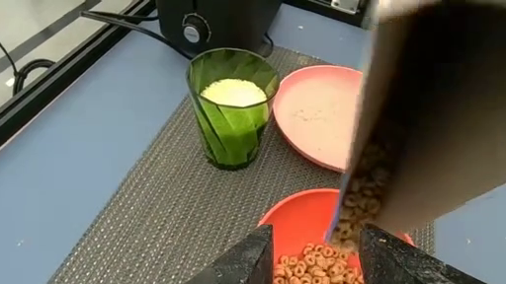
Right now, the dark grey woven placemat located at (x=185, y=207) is 262 mm from the gripper tips.
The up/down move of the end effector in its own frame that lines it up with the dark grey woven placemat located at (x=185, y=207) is 88 mm down.
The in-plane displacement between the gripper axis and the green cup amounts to 71 mm left and 2 mm up.
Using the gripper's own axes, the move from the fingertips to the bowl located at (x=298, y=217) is 6 mm left, 83 mm down and 181 mm forward.
